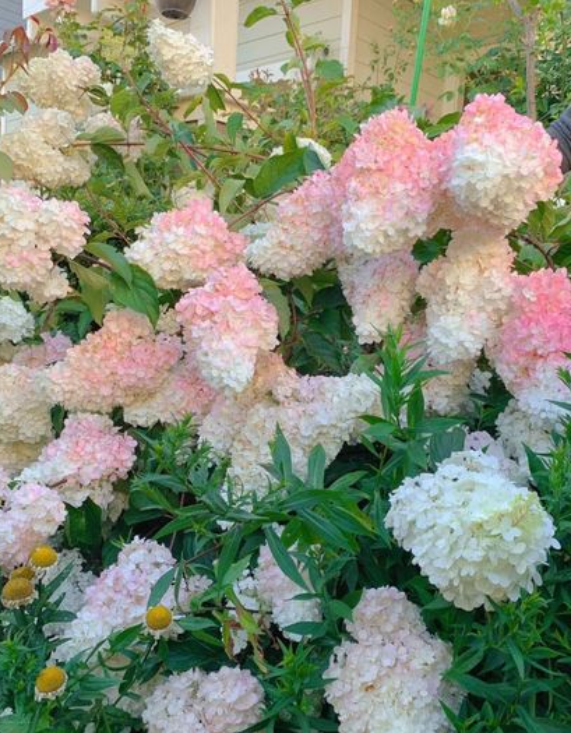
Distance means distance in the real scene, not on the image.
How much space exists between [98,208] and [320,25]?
5.41 m

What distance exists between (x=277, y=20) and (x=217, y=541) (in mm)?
6534

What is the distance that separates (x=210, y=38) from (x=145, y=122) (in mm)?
3932

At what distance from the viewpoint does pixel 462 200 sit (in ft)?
3.34

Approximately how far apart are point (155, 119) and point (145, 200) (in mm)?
472

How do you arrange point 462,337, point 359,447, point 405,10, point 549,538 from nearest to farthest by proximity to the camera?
point 549,538 < point 462,337 < point 359,447 < point 405,10

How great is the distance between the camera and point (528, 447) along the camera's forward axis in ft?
3.17

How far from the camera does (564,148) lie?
5.07ft

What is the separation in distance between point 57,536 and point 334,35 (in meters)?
5.87

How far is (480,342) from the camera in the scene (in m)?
1.09

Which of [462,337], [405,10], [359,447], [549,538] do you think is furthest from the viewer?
[405,10]

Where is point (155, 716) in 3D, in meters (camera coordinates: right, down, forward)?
(-0.17, 0.46, 1.02)

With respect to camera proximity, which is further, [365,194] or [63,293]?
[63,293]

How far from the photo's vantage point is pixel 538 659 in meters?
0.87

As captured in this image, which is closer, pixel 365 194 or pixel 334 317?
pixel 365 194

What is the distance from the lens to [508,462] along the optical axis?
1012 mm

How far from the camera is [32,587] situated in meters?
1.08

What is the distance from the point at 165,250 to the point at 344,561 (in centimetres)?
59

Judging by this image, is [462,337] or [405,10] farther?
[405,10]

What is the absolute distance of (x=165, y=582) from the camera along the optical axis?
931 mm

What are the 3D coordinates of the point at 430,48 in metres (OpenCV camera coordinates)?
(1.02, -2.23, 5.46)

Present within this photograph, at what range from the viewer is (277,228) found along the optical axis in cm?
126

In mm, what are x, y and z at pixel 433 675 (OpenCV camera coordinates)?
(174, 363, 904)
